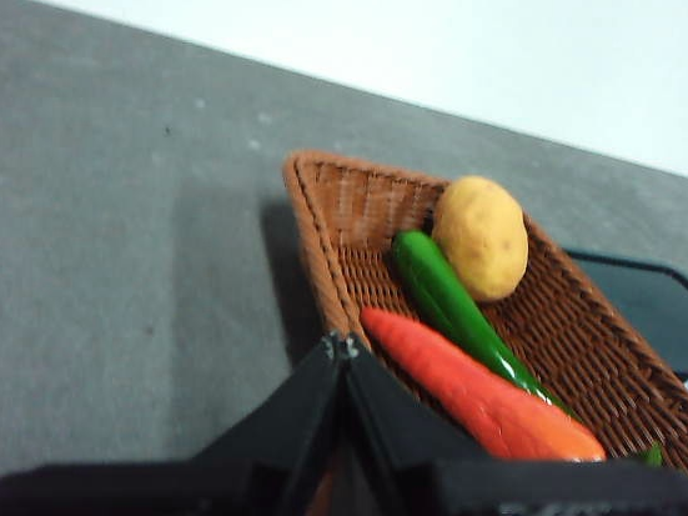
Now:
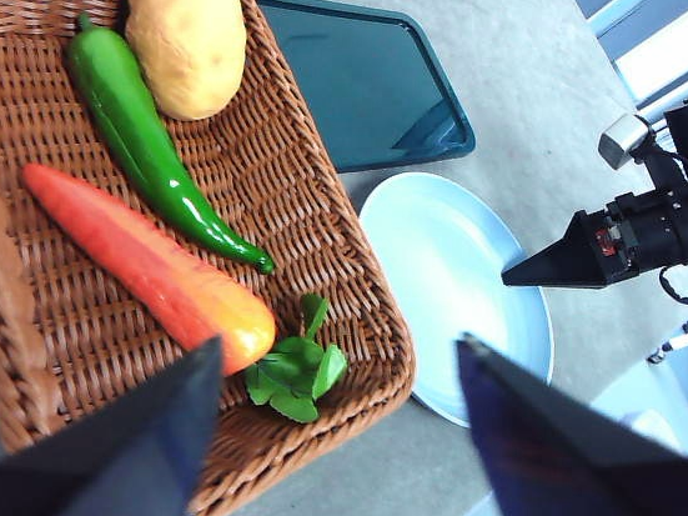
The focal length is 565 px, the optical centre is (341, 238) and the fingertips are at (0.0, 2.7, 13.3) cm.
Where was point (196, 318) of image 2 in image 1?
[520, 429]
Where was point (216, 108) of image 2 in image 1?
[506, 287]
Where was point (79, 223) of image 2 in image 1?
[406, 342]
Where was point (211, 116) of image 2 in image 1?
[499, 301]
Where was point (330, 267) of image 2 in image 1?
[653, 425]
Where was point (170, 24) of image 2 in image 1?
[469, 218]
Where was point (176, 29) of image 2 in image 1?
[474, 221]
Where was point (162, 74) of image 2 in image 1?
[462, 257]
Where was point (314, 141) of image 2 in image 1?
[607, 306]
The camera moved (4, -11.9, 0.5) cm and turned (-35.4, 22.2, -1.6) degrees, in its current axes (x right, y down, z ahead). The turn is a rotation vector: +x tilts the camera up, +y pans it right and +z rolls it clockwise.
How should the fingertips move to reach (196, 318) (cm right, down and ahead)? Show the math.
Same point in image 1: (520, 429)
Lens distortion: small
Corrected for the turn = (520, 429) rotated by (35.4, -22.2, 1.6) degrees = (288, 65)
Parallax in y = 65 - 318 = -253 px
Pixels from centre = 65 - 238 = -173 px
Depth = (focal length * move down - pixels from centre * move ahead) / parallax = (565 * (-11.9) - (-173) * 0.5) / (-253) = (-6723.5 - (-86.5)) / (-253) = -6637 / (-253) = 26.2 cm
Right of the camera = (x - centre x) * depth / focal length = (196 - 341) * 26.2 / 565 = -6.7 cm
Down from the camera = (y - centre y) * depth / focal length = (318 - 238) * 26.2 / 565 = 3.7 cm
Offset = (right, down, depth) - fingertips = (-6.7, 3.7, 26.2) - (0.0, 2.7, 13.3) = (-6.7, 1.0, 12.9) cm
Would the fingertips close on that exact spot? no
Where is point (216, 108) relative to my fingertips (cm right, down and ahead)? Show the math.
Same point in image 1: (506, 287)
Lens distortion: small
Corrected for the turn = (506, 287) rotated by (35.4, -22.2, 1.6) degrees = (286, -91)
Parallax in y = -91 - 108 = -199 px
Pixels from centre = -91 - 238 = -329 px
Depth = (focal length * move down - pixels from centre * move ahead) / parallax = (565 * (-11.9) - (-329) * 0.5) / (-199) = (-6723.5 - (-164.5)) / (-199) = -6559 / (-199) = 33.0 cm
Right of the camera = (x - centre x) * depth / focal length = (216 - 341) * 33.0 / 565 = -7.3 cm
Down from the camera = (y - centre y) * depth / focal length = (108 - 238) * 33.0 / 565 = -7.6 cm
Offset = (right, down, depth) - fingertips = (-7.3, -7.6, 33.0) - (0.0, 2.7, 13.3) = (-7.3, -10.3, 19.7) cm
Would the fingertips close on that exact spot? no
